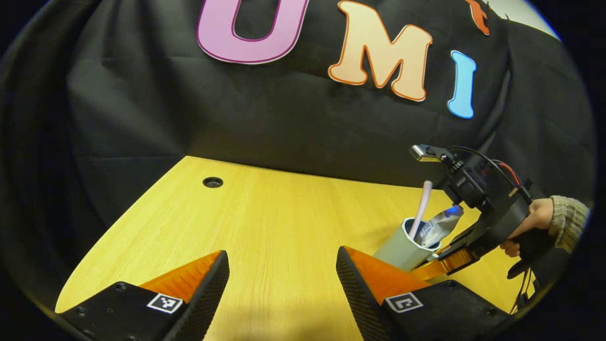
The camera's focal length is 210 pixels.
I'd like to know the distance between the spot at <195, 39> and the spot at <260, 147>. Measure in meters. Approx. 0.392 meters
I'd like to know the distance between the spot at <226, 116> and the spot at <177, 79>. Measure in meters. Approx. 0.185 meters
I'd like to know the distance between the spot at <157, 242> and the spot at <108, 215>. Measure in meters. Approx. 0.482 meters
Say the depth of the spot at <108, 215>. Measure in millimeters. Approx. 477 millimeters
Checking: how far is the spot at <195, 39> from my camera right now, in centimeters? Approx. 37.7 centimeters
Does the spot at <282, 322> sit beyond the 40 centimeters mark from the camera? No
